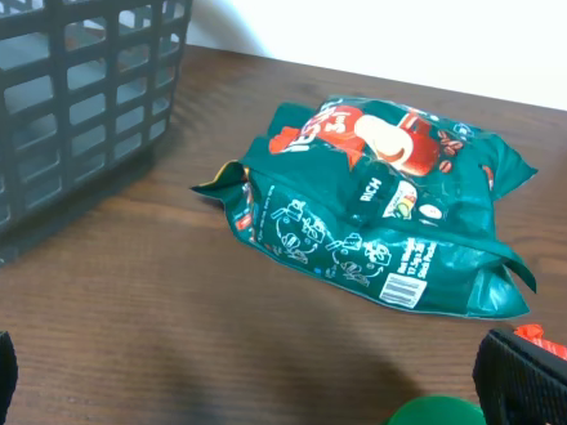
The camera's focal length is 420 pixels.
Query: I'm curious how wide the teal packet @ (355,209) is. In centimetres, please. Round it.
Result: roughly 23 centimeters
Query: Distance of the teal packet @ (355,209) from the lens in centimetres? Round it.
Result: roughly 28 centimeters
